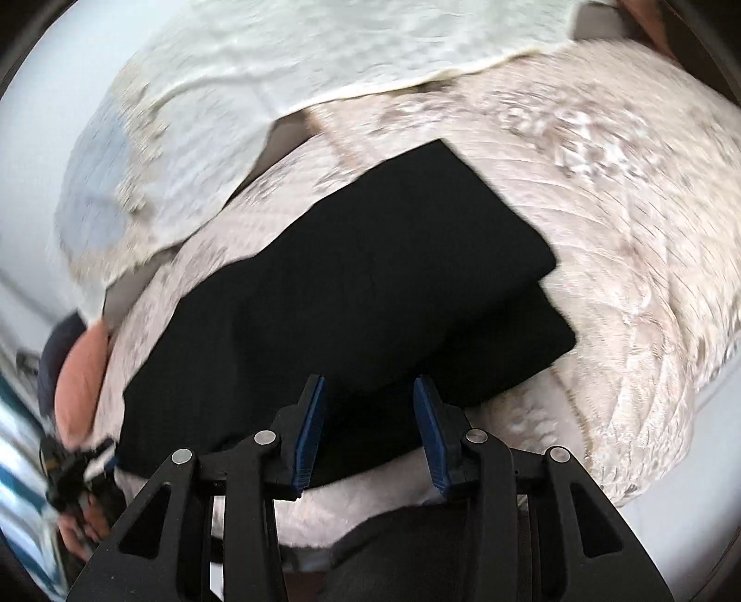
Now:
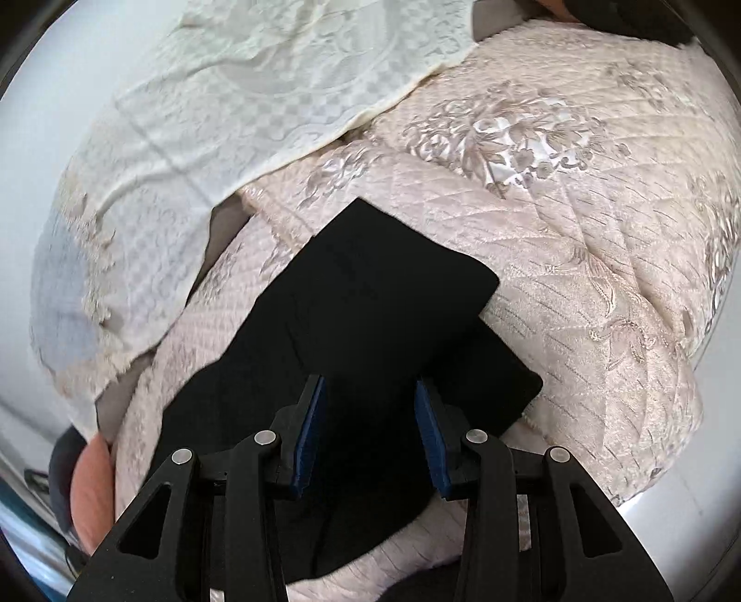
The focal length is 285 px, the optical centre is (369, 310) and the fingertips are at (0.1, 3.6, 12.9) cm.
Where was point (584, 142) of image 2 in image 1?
[653, 160]
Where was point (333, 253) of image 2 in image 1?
[398, 184]
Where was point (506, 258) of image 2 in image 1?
[564, 227]
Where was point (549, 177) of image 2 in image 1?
[615, 178]
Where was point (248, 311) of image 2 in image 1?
[294, 218]
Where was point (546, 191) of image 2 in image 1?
[609, 189]
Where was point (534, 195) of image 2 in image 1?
[597, 189]
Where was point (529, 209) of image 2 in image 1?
[590, 198]
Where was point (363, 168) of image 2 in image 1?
[441, 116]
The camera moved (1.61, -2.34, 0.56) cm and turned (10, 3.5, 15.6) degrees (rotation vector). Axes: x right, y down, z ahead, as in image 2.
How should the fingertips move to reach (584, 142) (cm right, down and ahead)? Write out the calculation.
Same point in image 1: (653, 160)
Lens distortion: too large to triangulate
Depth by eye ≈ 14.3 cm
Right of the camera ≈ 16.6 cm
Down from the camera ≈ -13.0 cm
From the fingertips = (right, down, depth) - fingertips = (16.6, -13.0, 14.3) - (0.1, 3.6, 12.9) = (16.5, -16.6, 1.4) cm
Between the fingers? no
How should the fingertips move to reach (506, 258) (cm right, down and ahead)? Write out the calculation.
Same point in image 1: (564, 227)
Lens distortion: too large to triangulate
Depth by eye ≈ 14.1 cm
Right of the camera ≈ 7.5 cm
Down from the camera ≈ -2.8 cm
From the fingertips = (right, down, depth) - fingertips = (7.5, -2.8, 14.1) - (0.1, 3.6, 12.9) = (7.4, -6.4, 1.2) cm
Between the fingers? no
